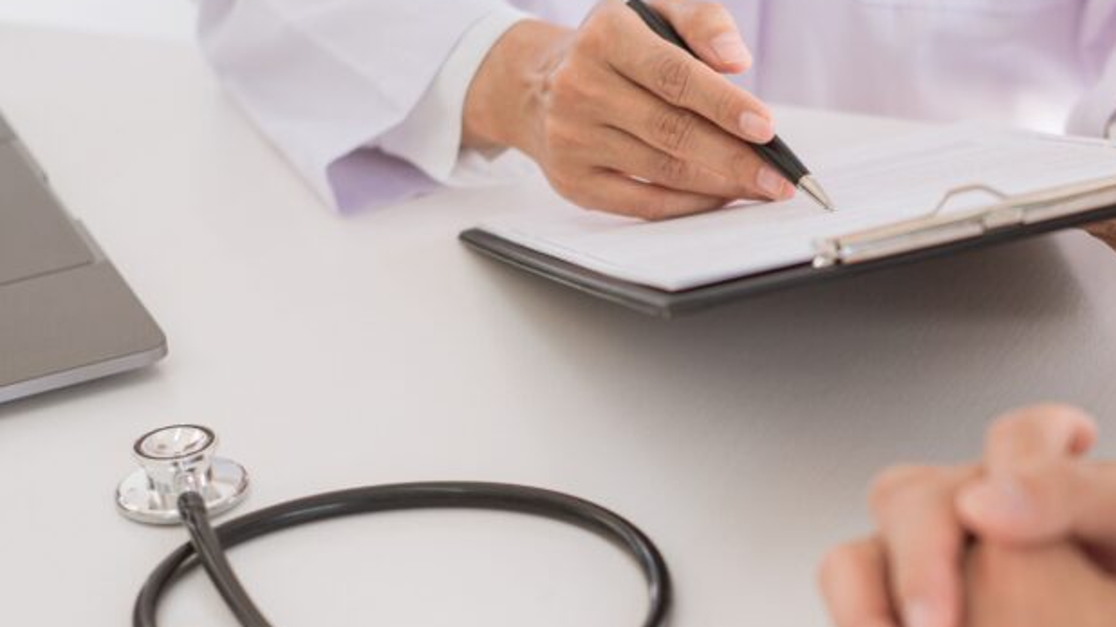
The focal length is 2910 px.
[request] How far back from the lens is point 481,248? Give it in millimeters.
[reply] 1173 mm
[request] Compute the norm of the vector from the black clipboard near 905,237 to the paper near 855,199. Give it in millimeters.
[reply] 142 mm
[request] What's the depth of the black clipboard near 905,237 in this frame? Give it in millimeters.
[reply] 951 mm
